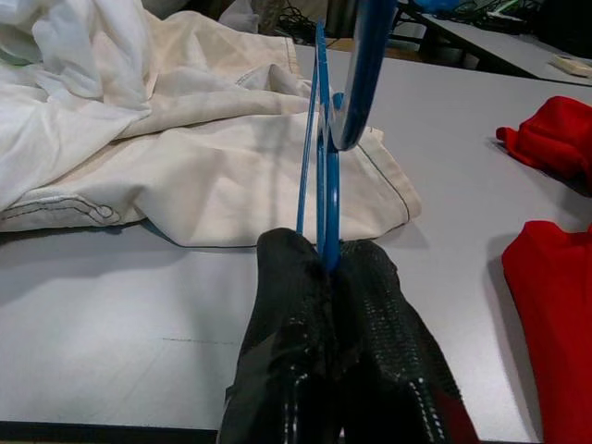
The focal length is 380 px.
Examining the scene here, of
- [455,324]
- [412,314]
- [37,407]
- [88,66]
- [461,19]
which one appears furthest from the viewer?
[461,19]

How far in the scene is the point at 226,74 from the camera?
17.14 inches

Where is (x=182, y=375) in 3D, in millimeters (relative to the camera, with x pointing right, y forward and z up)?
(-53, 171, -71)

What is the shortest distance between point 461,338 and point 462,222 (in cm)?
12.1

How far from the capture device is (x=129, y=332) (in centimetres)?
18.3

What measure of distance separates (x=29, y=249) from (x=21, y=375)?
0.082 m

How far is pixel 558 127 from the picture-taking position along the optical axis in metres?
0.410

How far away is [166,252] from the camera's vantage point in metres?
0.229

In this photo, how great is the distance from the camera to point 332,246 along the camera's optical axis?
0.088 meters

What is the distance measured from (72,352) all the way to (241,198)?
0.132 m

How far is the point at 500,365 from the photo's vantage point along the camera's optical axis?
200 mm

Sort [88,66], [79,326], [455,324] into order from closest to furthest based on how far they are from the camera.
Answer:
[79,326], [455,324], [88,66]

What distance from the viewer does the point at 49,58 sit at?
263 millimetres

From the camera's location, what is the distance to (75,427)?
15.0 centimetres

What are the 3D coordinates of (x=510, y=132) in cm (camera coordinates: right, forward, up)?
(24.7, 43.6, 10.2)

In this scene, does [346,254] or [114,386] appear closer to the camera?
[346,254]

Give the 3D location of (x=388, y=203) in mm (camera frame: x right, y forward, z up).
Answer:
(63, 263, 11)

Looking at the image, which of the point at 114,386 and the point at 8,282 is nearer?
the point at 114,386

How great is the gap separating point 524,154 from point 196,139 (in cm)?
36.0

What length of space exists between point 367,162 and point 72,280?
0.657 feet

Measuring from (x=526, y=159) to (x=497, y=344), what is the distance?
287 millimetres

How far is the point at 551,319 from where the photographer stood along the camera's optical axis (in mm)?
202

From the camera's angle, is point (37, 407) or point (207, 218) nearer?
point (37, 407)
